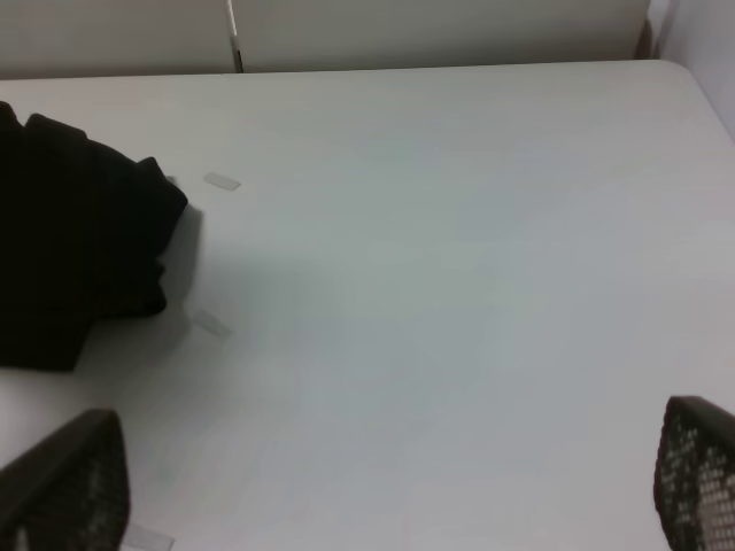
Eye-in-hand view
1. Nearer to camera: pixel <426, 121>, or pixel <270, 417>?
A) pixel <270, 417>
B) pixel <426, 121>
A
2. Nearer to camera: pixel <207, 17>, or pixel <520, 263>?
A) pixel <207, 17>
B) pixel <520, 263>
B
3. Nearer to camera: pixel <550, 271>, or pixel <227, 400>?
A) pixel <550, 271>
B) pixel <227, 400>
B
